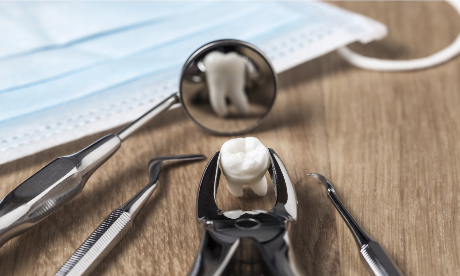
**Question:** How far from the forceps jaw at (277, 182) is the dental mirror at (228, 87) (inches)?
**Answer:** about 1.5 inches

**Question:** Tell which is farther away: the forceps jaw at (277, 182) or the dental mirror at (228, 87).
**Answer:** the dental mirror

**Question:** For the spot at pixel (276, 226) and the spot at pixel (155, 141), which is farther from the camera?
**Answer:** the spot at pixel (155, 141)

